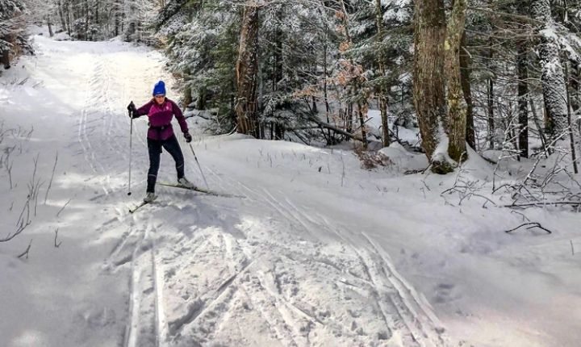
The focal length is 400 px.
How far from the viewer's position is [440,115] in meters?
8.14

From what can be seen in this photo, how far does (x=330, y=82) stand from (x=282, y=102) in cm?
189

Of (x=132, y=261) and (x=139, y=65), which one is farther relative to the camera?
(x=139, y=65)

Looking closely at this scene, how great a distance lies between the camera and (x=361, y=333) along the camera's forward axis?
11.1 ft

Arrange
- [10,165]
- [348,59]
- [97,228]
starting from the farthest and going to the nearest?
[348,59] > [10,165] > [97,228]

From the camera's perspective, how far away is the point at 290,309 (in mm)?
3664

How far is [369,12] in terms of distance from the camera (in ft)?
48.7

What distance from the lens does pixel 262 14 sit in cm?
1408

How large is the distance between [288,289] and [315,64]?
13.2m

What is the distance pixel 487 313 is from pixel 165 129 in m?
5.49

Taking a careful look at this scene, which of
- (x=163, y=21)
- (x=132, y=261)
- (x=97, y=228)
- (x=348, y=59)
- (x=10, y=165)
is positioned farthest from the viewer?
(x=163, y=21)

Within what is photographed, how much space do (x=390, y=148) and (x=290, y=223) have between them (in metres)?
6.06

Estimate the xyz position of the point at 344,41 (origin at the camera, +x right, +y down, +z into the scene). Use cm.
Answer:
(187, -454, 1362)

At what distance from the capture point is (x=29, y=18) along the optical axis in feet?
58.3

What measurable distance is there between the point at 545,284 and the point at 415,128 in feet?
61.4

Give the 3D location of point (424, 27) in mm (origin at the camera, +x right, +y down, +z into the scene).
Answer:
(2624, -2862, 7777)

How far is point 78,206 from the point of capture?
6086mm

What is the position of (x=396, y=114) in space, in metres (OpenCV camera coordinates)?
(4.27, -2.39, 15.92)

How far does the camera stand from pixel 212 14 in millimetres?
14141

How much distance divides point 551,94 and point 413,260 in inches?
402

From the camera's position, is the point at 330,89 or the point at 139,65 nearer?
the point at 330,89

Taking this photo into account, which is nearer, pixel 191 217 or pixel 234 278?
pixel 234 278

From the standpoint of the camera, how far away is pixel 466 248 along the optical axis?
507 cm
